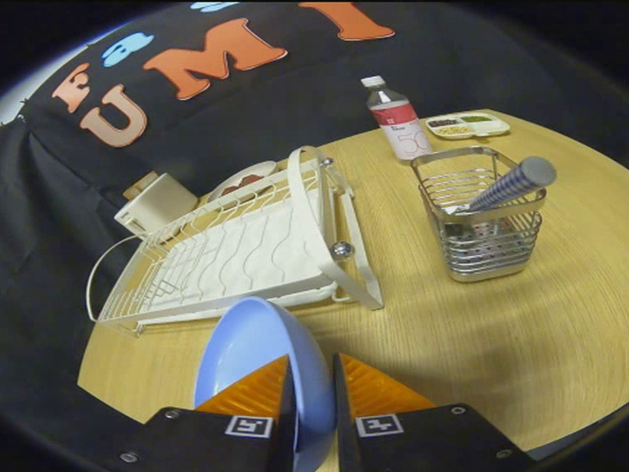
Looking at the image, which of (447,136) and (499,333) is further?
(447,136)

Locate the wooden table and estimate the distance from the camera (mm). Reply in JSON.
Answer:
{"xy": [512, 338], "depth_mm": 140}

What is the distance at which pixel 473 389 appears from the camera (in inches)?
5.03

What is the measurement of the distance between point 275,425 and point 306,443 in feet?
0.09

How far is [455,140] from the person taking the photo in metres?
0.38

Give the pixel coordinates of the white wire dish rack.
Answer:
(240, 255)

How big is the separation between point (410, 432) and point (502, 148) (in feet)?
1.34

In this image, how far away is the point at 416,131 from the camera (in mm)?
350

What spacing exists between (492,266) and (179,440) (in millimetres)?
227

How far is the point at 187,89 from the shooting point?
0.55 meters

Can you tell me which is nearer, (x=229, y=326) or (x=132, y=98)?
(x=229, y=326)

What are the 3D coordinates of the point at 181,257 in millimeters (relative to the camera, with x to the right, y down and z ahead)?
(-252, 41, 468)

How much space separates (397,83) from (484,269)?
0.57m

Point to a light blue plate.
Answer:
(258, 347)

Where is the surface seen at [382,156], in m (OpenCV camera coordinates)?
(0.112, -0.154, 0.427)

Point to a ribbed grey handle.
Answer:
(509, 188)

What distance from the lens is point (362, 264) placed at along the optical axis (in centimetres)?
25.4

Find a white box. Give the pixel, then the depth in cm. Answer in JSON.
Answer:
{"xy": [158, 201], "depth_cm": 58.0}

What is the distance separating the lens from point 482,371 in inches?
5.31

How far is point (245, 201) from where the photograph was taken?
20.36 inches

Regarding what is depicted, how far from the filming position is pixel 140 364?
0.31 meters

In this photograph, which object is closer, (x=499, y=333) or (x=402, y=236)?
(x=499, y=333)

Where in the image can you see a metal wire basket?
[481,223]
